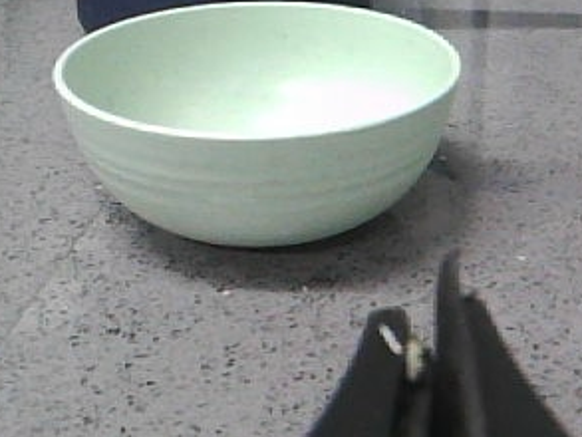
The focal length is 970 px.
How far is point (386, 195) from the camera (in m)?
0.302
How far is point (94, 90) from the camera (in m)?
0.329
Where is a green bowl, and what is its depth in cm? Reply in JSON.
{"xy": [348, 106], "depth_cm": 38.4}
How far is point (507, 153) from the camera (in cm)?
39.1
